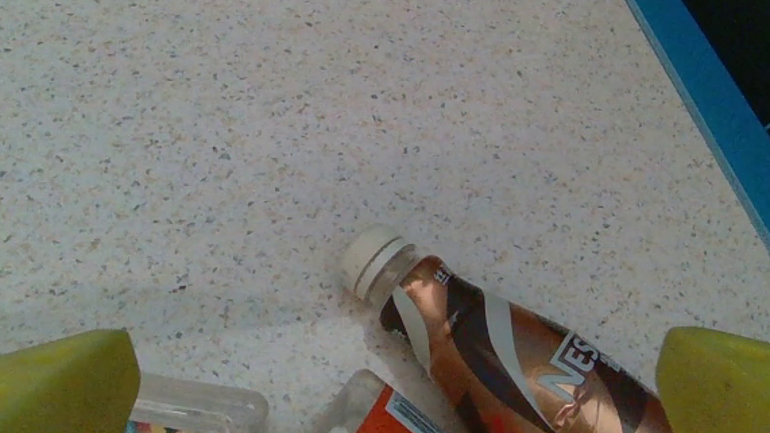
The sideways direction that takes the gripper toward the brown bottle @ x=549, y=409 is right.
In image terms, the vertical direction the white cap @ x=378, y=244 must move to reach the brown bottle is down.
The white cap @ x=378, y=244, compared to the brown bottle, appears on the left side in the image.
